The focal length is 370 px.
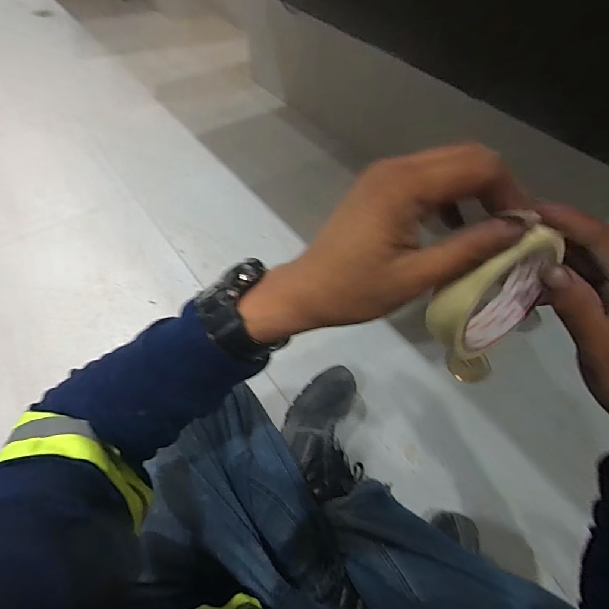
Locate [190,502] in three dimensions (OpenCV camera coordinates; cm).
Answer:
(-13.5, 23.6, 43.8)

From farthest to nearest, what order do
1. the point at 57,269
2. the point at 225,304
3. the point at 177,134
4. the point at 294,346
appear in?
1. the point at 177,134
2. the point at 57,269
3. the point at 294,346
4. the point at 225,304

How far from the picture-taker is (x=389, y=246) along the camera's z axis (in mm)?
183

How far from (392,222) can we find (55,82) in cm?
205.3

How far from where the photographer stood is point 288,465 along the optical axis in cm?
54.0

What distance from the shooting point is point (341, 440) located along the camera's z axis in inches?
29.09

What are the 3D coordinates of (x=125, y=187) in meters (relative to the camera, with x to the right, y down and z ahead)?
(-0.575, -0.376, 1.183)

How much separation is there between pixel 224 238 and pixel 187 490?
75.7 centimetres

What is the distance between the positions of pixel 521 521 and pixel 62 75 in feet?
7.473

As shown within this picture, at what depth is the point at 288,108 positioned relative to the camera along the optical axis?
1413 millimetres

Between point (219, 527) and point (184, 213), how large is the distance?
35.49 inches

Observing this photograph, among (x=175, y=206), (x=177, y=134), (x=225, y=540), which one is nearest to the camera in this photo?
(x=225, y=540)

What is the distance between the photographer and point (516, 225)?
184 mm

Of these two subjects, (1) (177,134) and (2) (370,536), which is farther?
(1) (177,134)

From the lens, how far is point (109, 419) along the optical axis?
0.889 feet

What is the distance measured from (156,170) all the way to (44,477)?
46.27 inches

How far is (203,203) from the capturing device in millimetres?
1119

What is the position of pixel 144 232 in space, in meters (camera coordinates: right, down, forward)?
(-0.462, -0.209, 1.064)

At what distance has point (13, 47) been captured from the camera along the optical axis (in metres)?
1.822

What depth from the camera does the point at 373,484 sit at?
1.998 ft

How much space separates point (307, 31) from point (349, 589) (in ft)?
4.933

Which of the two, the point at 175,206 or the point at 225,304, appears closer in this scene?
the point at 225,304

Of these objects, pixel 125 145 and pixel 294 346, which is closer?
pixel 294 346
